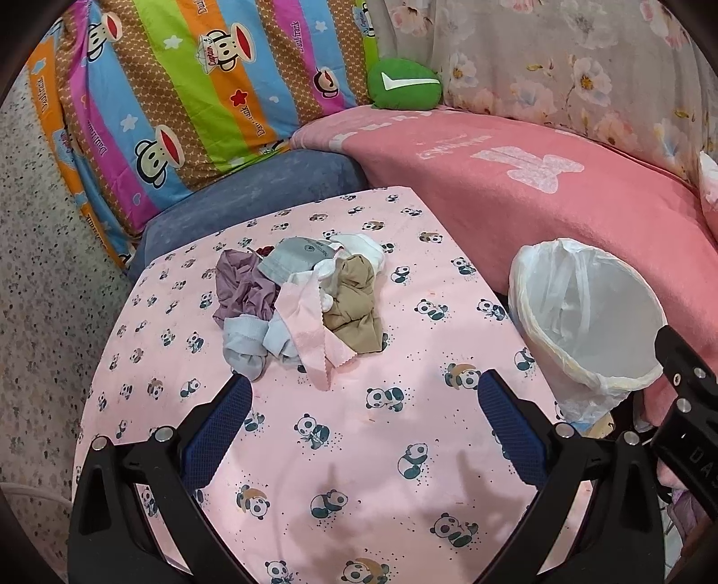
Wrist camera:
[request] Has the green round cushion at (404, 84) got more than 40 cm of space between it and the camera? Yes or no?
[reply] Yes.
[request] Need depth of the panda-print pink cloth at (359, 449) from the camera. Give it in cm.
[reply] About 20.9 cm.
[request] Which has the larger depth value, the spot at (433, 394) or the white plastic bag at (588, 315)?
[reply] The white plastic bag at (588, 315).
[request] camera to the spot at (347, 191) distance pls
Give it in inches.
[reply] About 32.5 in.
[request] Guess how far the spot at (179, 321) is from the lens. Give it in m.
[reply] About 0.358 m.
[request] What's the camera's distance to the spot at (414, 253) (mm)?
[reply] About 378 mm.
